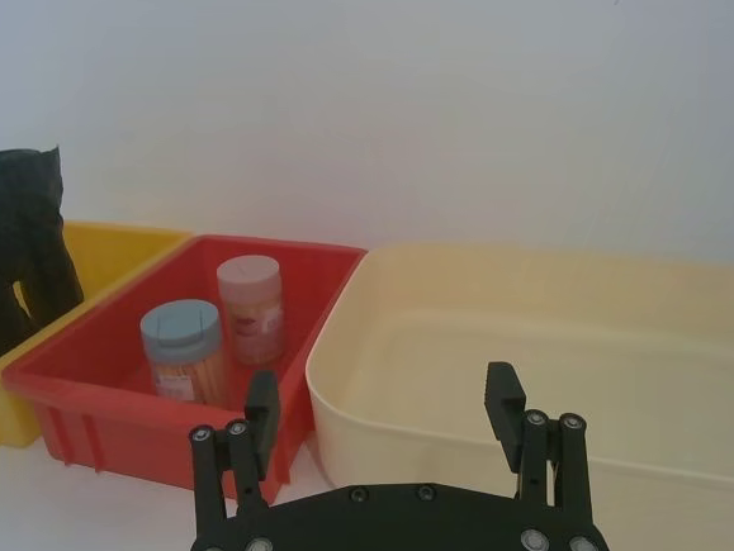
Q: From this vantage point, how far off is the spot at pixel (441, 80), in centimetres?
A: 41.8
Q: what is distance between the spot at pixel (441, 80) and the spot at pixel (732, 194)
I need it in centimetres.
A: 24.9
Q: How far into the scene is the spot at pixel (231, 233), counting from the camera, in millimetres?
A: 532
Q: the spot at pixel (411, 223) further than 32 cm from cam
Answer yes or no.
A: Yes
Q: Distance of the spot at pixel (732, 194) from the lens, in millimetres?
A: 399
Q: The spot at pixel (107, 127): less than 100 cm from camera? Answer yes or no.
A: Yes
